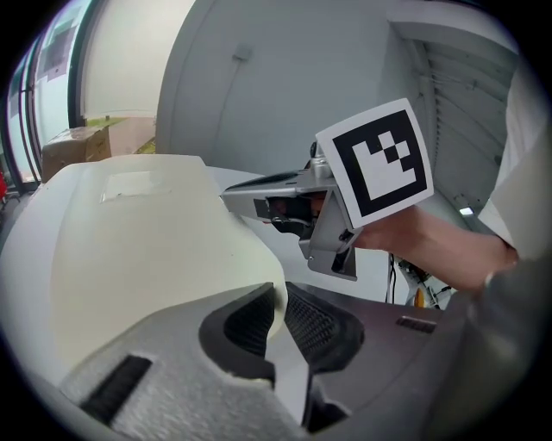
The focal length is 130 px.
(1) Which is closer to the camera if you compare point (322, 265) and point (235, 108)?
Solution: Point (322, 265)
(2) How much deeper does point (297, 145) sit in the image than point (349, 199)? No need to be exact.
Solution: Roughly 34 inches
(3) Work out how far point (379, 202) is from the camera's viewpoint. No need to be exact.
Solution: Roughly 4 inches
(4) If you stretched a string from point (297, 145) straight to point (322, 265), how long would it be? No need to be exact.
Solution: Roughly 41 inches
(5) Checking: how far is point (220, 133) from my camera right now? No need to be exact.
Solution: Roughly 28 inches
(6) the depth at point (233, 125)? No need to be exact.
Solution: Roughly 27 inches
